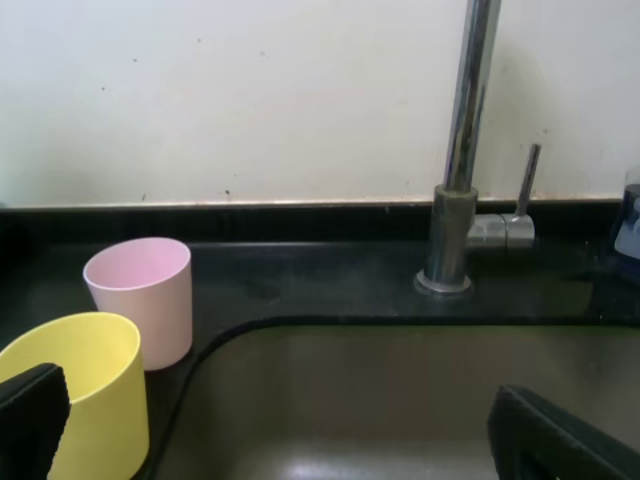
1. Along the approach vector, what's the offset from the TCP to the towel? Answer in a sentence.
I can't tell, because I don't see any towel.
